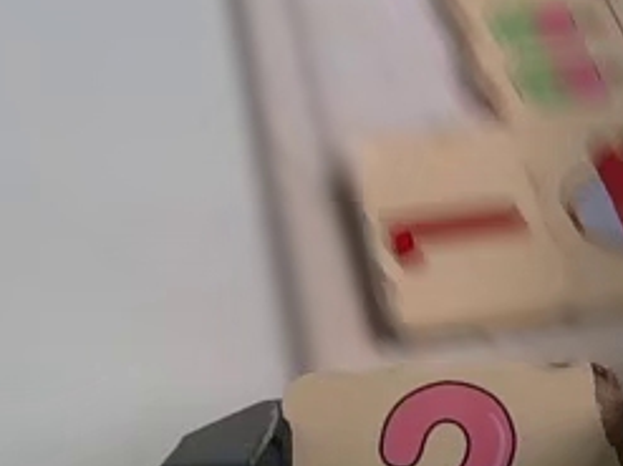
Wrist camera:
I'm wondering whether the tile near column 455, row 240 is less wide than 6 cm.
Yes.
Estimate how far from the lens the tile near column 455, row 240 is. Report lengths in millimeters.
I'd say 148 mm.
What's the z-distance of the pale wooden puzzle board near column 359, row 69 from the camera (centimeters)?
17.3 cm, roughly.
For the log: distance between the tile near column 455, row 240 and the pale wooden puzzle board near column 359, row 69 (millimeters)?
Around 42 mm, point to point.
